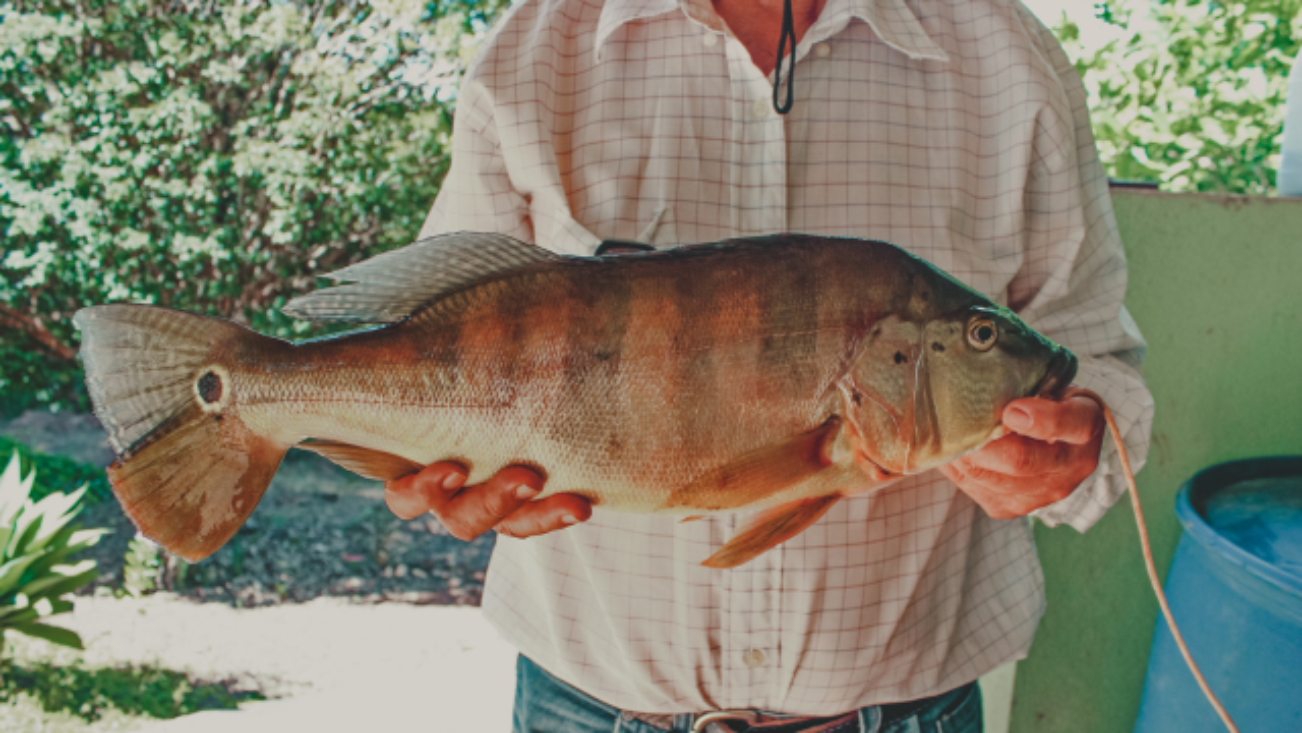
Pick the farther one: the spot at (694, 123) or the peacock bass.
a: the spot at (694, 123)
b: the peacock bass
a
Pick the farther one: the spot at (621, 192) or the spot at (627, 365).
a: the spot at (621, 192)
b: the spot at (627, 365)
a
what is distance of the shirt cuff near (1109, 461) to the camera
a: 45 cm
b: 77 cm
b
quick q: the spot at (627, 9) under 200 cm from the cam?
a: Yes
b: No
a
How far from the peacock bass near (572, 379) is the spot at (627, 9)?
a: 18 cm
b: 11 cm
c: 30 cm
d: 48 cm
c
